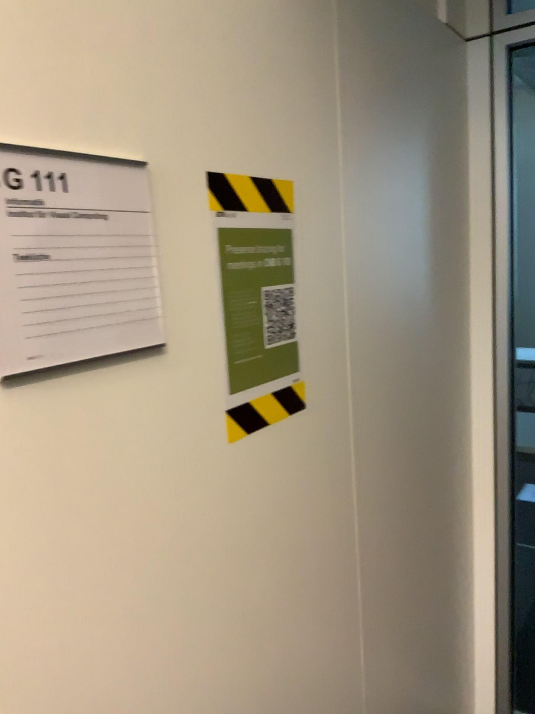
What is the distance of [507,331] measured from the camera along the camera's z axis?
5.66 ft

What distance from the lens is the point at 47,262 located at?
23.1 inches

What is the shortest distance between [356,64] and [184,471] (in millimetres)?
827

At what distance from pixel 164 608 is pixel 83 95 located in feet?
1.99

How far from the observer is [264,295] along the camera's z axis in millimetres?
910

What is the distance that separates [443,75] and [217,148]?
0.99 meters

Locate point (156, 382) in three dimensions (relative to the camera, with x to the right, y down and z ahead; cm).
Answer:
(-13, 4, 73)

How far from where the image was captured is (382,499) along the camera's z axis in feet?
4.23

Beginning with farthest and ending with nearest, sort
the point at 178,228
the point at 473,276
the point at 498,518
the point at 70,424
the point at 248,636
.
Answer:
the point at 498,518 → the point at 473,276 → the point at 248,636 → the point at 178,228 → the point at 70,424

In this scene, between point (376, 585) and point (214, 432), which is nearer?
point (214, 432)

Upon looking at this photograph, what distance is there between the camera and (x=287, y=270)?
0.96 m

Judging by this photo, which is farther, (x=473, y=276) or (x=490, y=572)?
(x=490, y=572)

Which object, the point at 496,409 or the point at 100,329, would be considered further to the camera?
the point at 496,409

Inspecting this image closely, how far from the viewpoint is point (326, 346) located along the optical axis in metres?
1.07

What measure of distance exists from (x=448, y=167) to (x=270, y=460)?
1.03 meters

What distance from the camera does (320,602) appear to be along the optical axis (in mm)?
1083

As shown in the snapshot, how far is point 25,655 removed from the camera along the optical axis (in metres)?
0.59

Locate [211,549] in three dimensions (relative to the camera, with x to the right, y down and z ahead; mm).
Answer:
(-75, 275, 824)

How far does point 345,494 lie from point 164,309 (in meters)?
0.60

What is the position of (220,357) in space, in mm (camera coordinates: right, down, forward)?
(-64, 11, 826)

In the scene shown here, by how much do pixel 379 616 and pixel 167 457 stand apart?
787mm

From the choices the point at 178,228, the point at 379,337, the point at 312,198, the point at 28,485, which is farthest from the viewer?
the point at 379,337

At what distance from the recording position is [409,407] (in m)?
1.41
